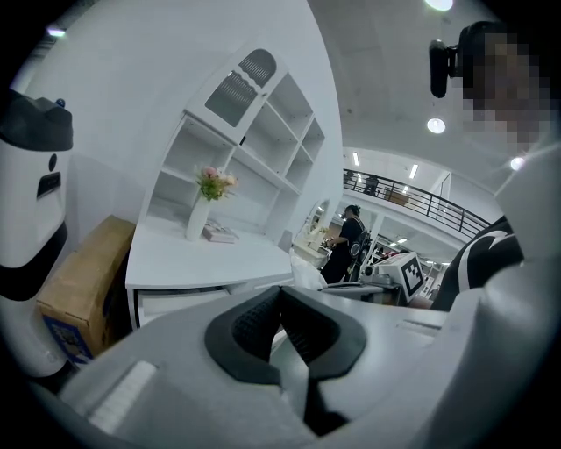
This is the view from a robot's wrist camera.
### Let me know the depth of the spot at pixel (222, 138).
The spot at pixel (222, 138) has a depth from the camera of 0.56 m.

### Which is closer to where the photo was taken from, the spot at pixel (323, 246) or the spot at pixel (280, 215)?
Between the spot at pixel (323, 246) and the spot at pixel (280, 215), the one closer to the camera is the spot at pixel (280, 215).

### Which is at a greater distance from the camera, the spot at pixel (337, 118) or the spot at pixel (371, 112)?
Between the spot at pixel (371, 112) and the spot at pixel (337, 118), the one that lies farther from the camera is the spot at pixel (371, 112).

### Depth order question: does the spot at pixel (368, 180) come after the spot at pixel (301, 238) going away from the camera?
yep

